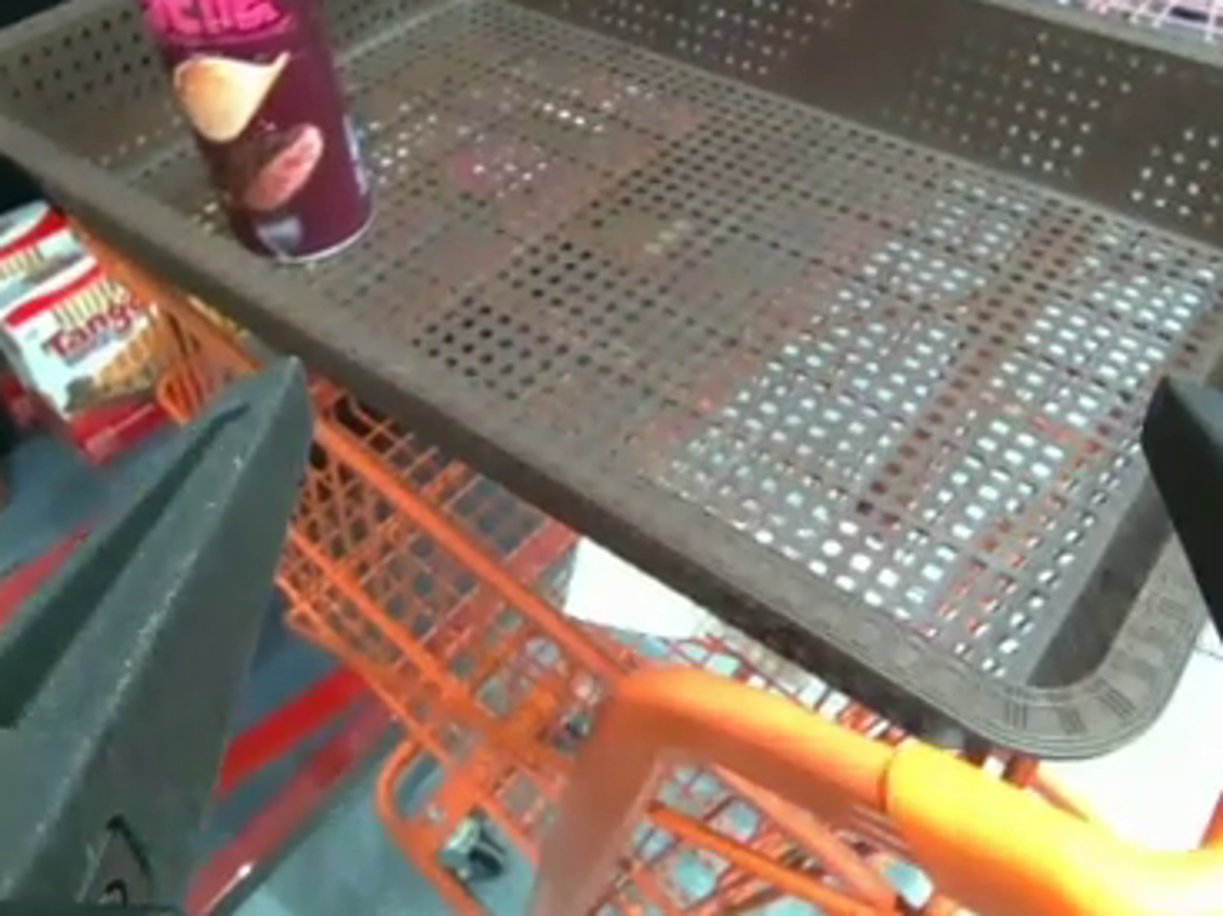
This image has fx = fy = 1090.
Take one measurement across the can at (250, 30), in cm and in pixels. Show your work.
Actual span ~ 6.2 cm
Endpoints: (165, 57), (317, 9)
Apparent span = sqrt((317 - 165)**2 + (57 - 9)**2) = 159 px
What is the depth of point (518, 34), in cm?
64.6
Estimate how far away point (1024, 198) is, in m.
0.54
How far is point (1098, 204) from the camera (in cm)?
52.9
